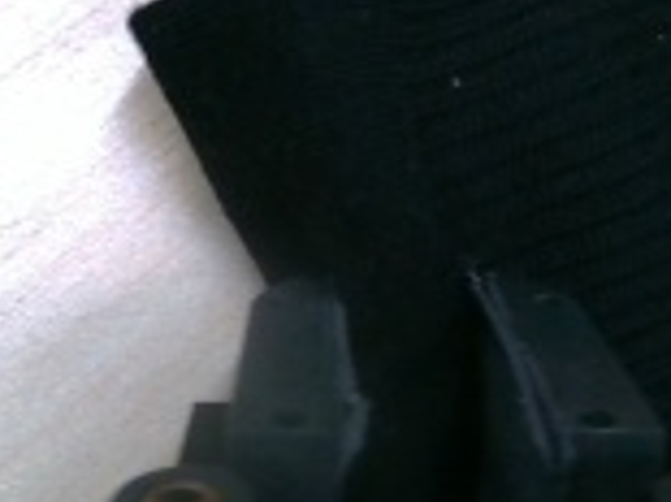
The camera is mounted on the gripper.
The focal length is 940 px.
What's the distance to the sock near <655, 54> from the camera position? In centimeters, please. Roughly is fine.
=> The camera is 10 cm from the sock near <655, 54>.
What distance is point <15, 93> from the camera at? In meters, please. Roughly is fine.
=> Roughly 0.11 m.
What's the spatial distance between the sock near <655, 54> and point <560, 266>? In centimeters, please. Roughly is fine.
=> It comes to 3 cm.
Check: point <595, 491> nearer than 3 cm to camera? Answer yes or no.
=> no
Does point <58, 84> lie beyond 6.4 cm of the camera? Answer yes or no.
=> yes
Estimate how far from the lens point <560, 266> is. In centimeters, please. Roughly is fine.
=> It's roughly 10 cm from the lens.
